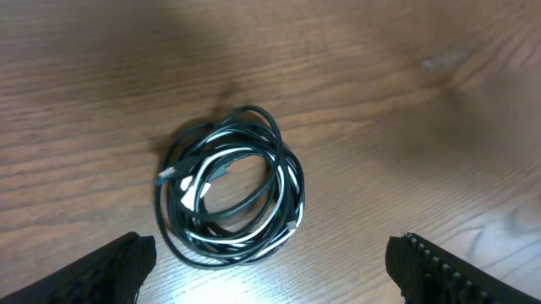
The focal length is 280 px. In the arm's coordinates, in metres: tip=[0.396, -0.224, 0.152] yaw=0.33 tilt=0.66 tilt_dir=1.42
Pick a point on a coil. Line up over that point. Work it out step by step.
Coil: pixel (283, 182)
Where the gripper would land: (212, 211)
Offset right in the image ≈ 0.058 m
Offset up in the image ≈ 0.025 m
Image right, in the arm's axes = (cos(yaw), sin(yaw)) = (cos(0.33), sin(0.33)) = (0.946, 0.324)
Image up, in the arm's axes = (-sin(yaw), cos(yaw)) = (-0.324, 0.946)
Move = offset right × image right + offset up × image up = 0.058 × (0.946, 0.324) + 0.025 × (-0.324, 0.946) = (0.047, 0.042) m
Goal = tip + move = (0.396, -0.224) + (0.047, 0.042) = (0.443, -0.182) m
Length of the move = √(0.047² + 0.042²) = 0.063 m
Already lined up (within 0.02 m)? 0.063 ≥ 0.02, so no
